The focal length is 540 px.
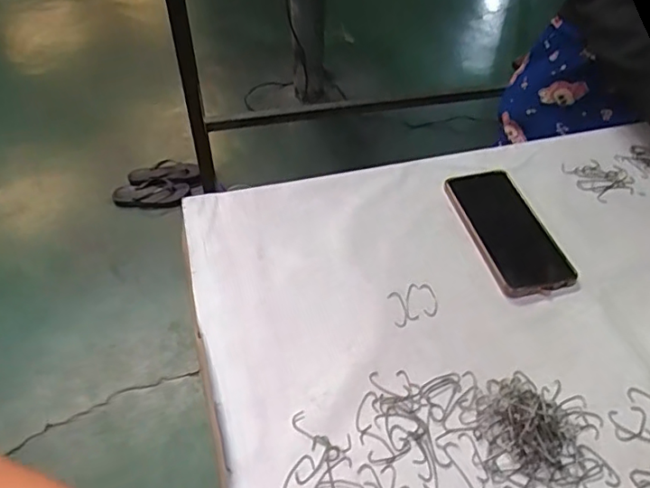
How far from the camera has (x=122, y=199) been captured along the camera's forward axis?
176.7cm

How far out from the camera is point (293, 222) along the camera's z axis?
0.592 metres

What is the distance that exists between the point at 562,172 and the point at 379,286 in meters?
0.309

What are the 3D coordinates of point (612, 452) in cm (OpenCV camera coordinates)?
(23.3, 16.9, 44.2)

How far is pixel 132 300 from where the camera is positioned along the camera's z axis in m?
1.490

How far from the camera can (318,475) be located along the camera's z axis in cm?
41.8

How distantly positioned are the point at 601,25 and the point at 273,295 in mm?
573

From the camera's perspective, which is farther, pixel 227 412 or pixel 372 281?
pixel 372 281

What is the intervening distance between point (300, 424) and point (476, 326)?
0.193m

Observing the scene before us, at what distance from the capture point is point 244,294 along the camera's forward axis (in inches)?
20.57

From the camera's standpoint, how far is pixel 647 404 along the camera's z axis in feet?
1.545

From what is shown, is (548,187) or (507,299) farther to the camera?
(548,187)

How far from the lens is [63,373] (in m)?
1.378

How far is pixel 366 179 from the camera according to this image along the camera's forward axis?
65.6cm

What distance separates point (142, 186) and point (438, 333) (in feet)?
4.832

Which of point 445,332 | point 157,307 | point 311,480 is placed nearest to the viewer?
point 311,480

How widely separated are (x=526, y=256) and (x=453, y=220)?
0.088m

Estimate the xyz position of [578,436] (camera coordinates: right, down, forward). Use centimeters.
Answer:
(20.7, 15.7, 44.6)

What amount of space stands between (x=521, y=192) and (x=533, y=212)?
0.033 m

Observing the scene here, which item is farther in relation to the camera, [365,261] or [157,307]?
[157,307]

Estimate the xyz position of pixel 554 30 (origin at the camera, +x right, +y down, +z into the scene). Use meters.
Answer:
(0.433, -0.402, 1.027)

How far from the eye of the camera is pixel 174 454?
1249mm

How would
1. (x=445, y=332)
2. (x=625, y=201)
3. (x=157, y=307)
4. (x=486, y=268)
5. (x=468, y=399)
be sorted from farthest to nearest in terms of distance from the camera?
(x=157, y=307)
(x=625, y=201)
(x=486, y=268)
(x=445, y=332)
(x=468, y=399)
